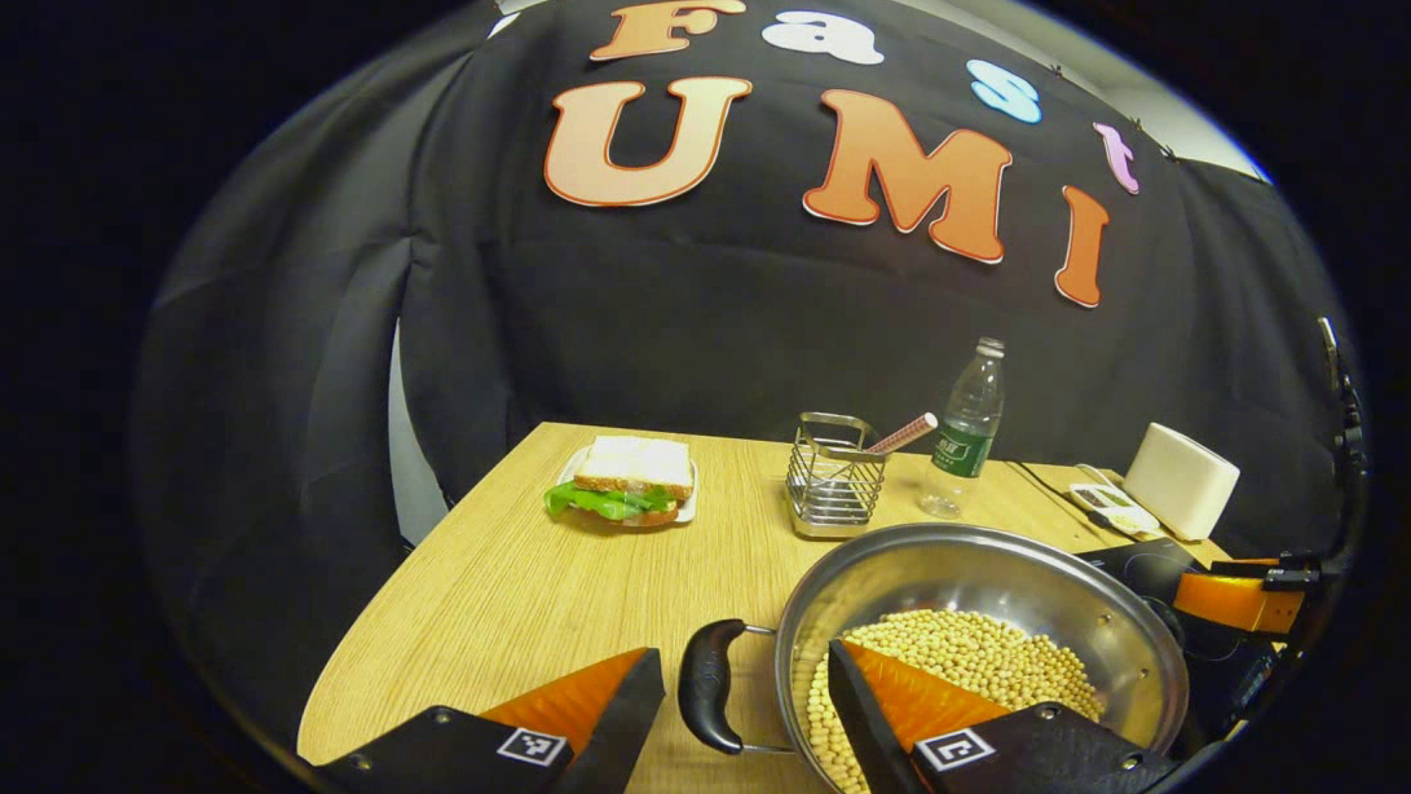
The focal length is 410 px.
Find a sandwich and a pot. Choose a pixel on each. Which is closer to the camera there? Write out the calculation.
Sandwich: at (630, 485), depth ≈ 34.2 cm
Pot: at (940, 567), depth ≈ 27.0 cm
Compare the depths: 27.0 < 34.2
Closer: pot
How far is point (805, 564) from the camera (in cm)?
33.6
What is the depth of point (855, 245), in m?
0.56
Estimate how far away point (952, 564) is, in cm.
26.9
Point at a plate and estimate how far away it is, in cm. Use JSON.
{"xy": [687, 504], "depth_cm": 38.1}
